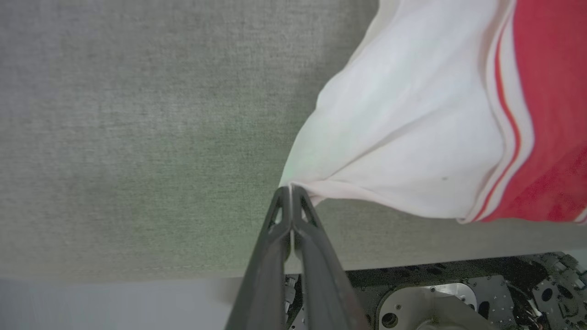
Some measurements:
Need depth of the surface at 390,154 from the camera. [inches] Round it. Relative to the camera, the surface at 390,154 sits at a depth of 5 in.
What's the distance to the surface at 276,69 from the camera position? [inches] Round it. The surface at 276,69 appears at a camera distance of 4 in.
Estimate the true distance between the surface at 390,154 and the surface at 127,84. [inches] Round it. From the surface at 390,154 to the surface at 127,84 it is 6 in.
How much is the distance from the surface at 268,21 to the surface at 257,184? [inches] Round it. A straight line from the surface at 268,21 to the surface at 257,184 would be 3 in long.
